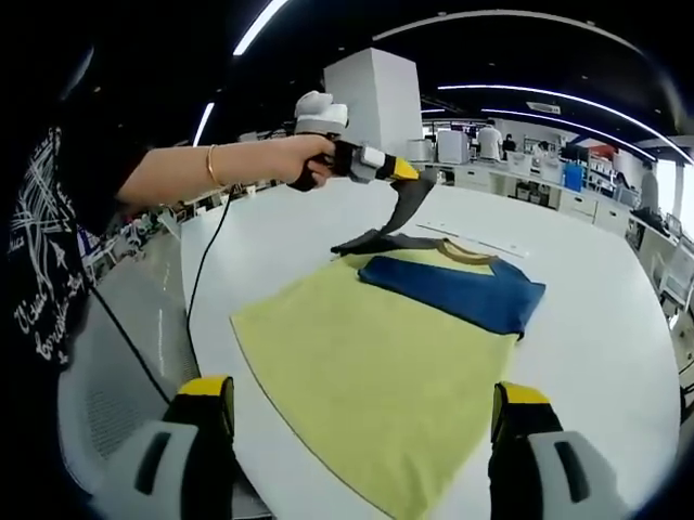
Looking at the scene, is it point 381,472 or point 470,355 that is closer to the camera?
point 381,472

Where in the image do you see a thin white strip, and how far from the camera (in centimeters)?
(478,241), 47.4 centimeters

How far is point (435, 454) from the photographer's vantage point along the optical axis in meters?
0.141

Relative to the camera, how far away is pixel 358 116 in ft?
8.328

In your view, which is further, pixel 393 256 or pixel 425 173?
pixel 393 256

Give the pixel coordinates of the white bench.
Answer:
[607,336]

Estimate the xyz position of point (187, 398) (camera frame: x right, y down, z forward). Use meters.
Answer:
(-0.074, 0.052, 0.067)

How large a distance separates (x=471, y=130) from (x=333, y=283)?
5.446m

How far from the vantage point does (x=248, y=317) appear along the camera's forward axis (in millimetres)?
323

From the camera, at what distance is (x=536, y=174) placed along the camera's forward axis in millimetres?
1623

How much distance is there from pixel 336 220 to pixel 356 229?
11.2cm

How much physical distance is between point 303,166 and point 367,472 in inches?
13.17

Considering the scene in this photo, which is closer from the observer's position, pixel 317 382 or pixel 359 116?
pixel 317 382

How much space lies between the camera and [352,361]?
243mm

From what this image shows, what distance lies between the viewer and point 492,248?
437 mm

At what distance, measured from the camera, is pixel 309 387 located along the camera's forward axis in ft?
0.711

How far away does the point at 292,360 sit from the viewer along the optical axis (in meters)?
0.250

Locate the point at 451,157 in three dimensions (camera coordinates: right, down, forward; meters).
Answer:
(1.009, -1.311, 2.107)

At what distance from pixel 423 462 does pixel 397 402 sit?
0.067m
